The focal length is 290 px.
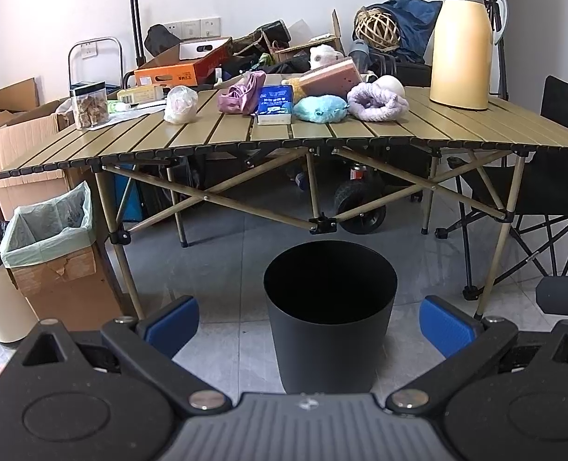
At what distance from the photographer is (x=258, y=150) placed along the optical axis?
1.370 feet

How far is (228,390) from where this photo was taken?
0.697 m

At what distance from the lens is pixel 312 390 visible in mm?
581

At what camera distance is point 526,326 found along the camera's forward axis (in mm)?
704

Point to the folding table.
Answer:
[474, 132]
